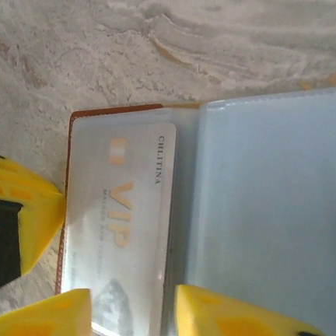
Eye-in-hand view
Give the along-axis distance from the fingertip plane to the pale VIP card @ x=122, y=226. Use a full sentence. The axial distance from the jaws to the pale VIP card @ x=122, y=226 is 3.6 cm.
